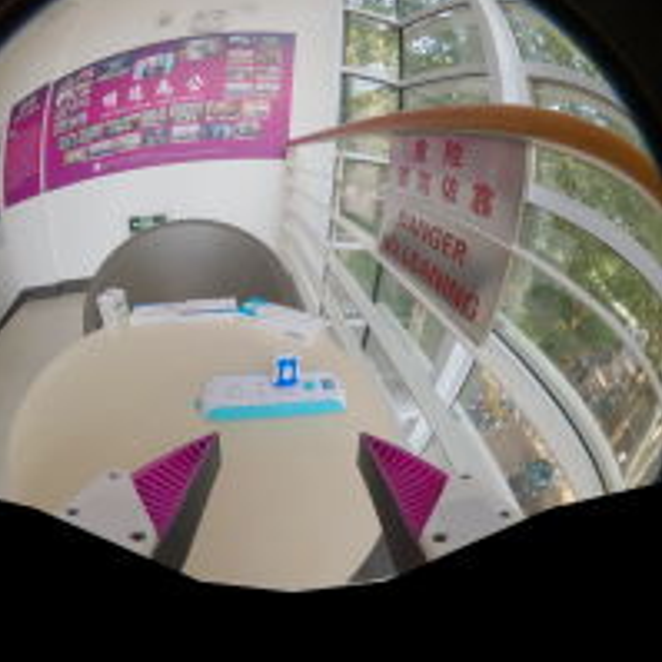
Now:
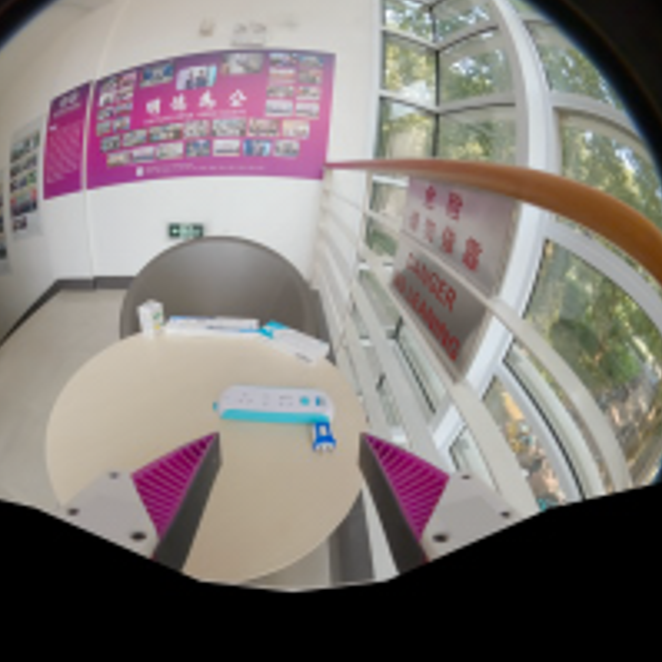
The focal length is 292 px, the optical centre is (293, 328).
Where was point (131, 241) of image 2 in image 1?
[92, 240]
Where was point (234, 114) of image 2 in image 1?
[192, 99]
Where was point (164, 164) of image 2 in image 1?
[121, 157]
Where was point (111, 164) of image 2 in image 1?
[68, 163]
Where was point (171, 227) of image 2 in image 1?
[131, 221]
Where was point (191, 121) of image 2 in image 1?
[148, 110]
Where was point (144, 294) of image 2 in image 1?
[105, 285]
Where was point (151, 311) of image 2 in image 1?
[112, 299]
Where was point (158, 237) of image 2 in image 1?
[118, 232]
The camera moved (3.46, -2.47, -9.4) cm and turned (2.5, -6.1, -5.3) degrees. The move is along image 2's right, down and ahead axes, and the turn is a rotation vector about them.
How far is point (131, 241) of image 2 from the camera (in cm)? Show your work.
Same point in image 1: (92, 240)
Lens distortion: too large to triangulate
Depth by eye ≈ 236.0 cm
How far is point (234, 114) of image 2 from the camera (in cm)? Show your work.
Same point in image 1: (192, 99)
Lens distortion: too large to triangulate
Depth by eye ≈ 180.2 cm
